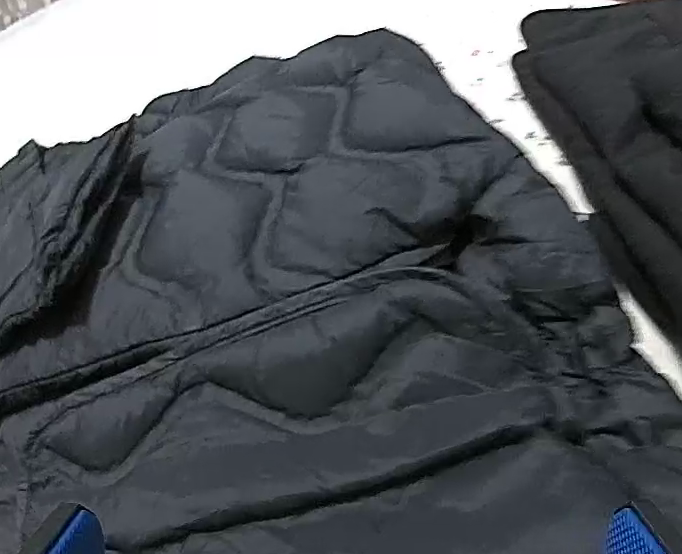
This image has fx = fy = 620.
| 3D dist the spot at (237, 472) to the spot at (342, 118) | 209mm |
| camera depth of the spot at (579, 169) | 309mm |
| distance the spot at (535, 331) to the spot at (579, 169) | 126mm |
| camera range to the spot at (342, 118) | 345mm |
